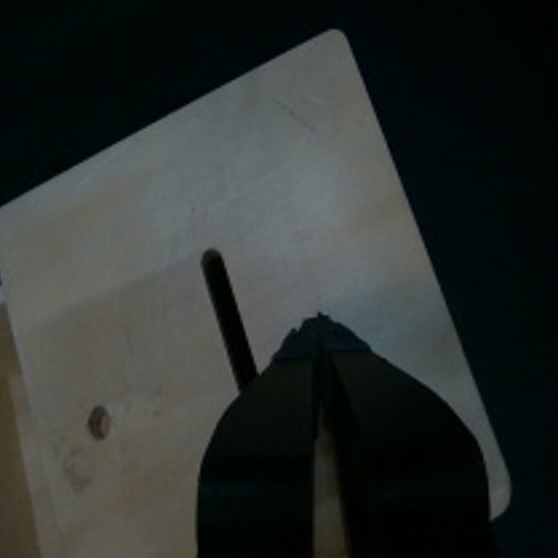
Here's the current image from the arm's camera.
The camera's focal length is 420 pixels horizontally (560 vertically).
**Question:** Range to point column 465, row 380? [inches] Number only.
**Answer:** 5.7

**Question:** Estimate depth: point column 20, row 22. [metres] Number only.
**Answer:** 0.318

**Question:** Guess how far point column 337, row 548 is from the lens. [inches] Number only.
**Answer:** 5.3

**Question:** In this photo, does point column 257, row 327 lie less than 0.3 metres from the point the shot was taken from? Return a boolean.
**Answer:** true

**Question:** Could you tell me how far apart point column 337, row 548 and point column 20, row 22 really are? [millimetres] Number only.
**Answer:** 348

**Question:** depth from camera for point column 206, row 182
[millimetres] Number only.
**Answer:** 165

